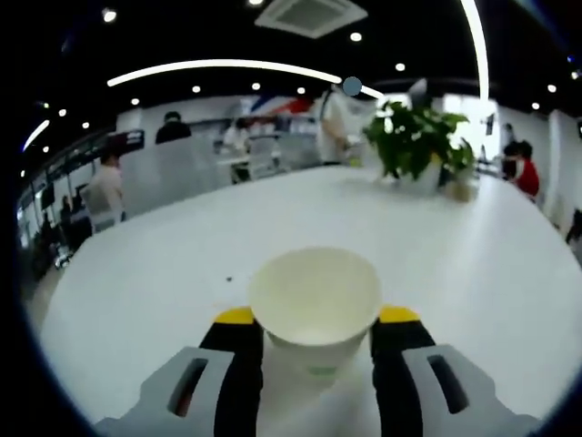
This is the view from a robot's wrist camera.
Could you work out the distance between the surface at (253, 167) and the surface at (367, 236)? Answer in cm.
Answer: My estimate is 235.9 cm.
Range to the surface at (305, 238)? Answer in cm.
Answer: 32.3 cm or so.
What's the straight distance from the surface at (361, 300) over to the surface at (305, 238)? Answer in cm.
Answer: Best guess: 24.3 cm.
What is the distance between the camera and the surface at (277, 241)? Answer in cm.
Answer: It's 31.7 cm away.
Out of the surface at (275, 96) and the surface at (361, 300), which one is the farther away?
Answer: The farther one is the surface at (275, 96).
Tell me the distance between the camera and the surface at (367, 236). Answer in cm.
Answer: Approximately 31.8 cm.
